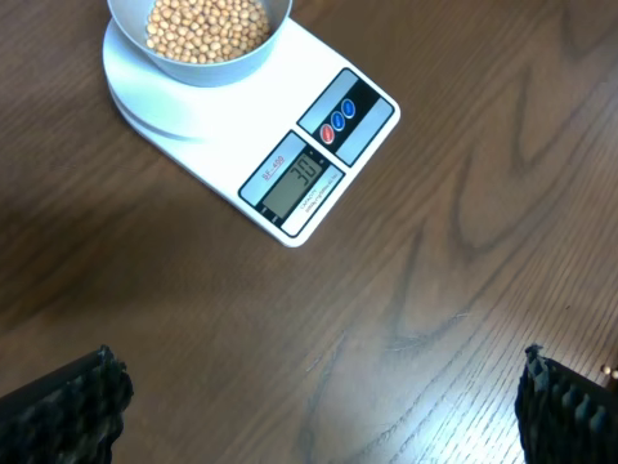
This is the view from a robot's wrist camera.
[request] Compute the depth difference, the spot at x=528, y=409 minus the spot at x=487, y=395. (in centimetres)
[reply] Close to -22.0 cm.
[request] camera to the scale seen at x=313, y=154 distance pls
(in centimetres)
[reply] I'd say 32.8 cm.
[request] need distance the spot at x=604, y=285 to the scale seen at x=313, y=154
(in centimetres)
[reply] They're about 27.0 cm apart.
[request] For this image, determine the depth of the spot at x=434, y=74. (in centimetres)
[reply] About 37.5 cm from the camera.
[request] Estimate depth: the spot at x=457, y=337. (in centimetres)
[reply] The depth is 32.4 cm.
